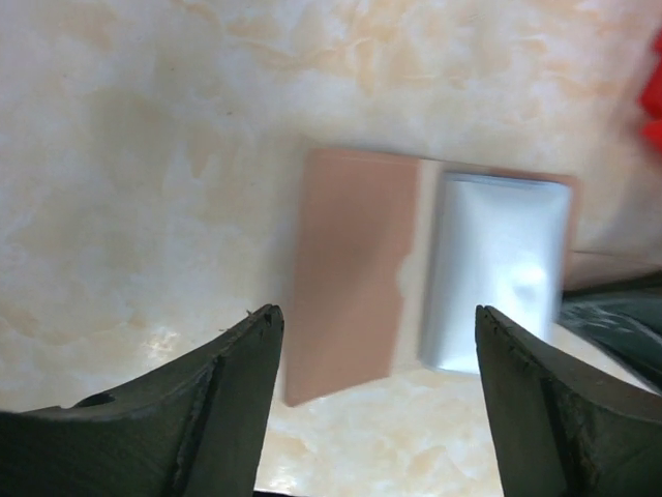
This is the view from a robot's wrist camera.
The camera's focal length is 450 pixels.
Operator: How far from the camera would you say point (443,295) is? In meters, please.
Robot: 0.22 m
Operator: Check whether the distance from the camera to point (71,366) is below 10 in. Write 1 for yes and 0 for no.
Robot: 1
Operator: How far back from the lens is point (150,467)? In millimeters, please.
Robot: 67 mm
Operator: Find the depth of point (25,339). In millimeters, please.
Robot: 180 mm
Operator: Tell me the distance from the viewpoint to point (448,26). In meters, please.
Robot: 0.19 m
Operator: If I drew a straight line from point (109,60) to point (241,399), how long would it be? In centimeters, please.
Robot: 13 cm
